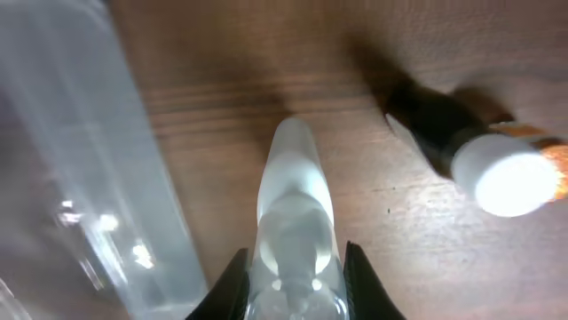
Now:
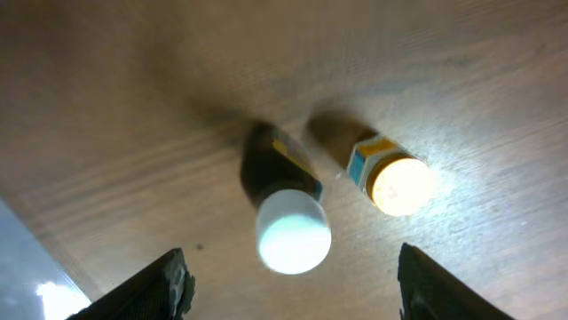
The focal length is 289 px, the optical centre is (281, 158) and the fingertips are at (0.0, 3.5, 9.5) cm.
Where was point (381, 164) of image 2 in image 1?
[544, 143]
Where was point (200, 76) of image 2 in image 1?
[369, 12]
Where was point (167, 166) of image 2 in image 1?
[303, 98]
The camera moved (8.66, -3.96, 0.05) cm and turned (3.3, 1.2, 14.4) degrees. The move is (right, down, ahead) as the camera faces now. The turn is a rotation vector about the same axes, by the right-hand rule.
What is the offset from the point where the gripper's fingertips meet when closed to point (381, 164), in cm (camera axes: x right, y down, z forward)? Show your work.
Match in image 1: (544, 143)
Lens distortion: small
Without the rotation = (544, 143) rotated by (-3.3, -1.2, -14.4) degrees = (522, 97)
Parallax in x = 522 - 381 = 141 px
Pixels from centre = 522 - 281 = 241 px
Depth = (focal length * move right - pixels from centre * move ahead) / parallax = (289 * 8.66 - 241 * 0.05) / 141 = (2502.74 - 12.05) / 141 = 2490.69 / 141 = 17.7 cm
Right of the camera = (x - centre x) * depth / focal length = (381 - 281) * 17.7 / 289 = 6.1 cm
Down from the camera = (y - centre y) * depth / focal length = (164 - 158) * 17.7 / 289 = 0.4 cm
From the fingertips = (right, down, depth) - fingertips = (6.1, 0.4, 17.7) - (0.0, 3.5, 9.5) = (6.1, -3.1, 8.2) cm
Between the fingers? no
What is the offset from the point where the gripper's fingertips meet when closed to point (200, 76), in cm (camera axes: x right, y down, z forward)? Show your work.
Match in image 1: (369, 12)
Lens distortion: small
Without the rotation = (369, 12) rotated by (-3.3, -1.2, -14.4) degrees = (324, 17)
Parallax in x = 324 - 200 = 124 px
Pixels from centre = 324 - 281 = 43 px
Depth = (focal length * move right - pixels from centre * move ahead) / parallax = (289 * 8.66 - 43 * 0.05) / 124 = (2502.74 - 2.15) / 124 = 2500.59 / 124 = 20.2 cm
Right of the camera = (x - centre x) * depth / focal length = (200 - 281) * 20.2 / 289 = -5.7 cm
Down from the camera = (y - centre y) * depth / focal length = (76 - 158) * 20.2 / 289 = -5.7 cm
From the fingertips = (right, down, depth) - fingertips = (-5.7, -5.7, 20.2) - (0.0, 3.5, 9.5) = (-5.7, -9.2, 10.7) cm
Between the fingers? no
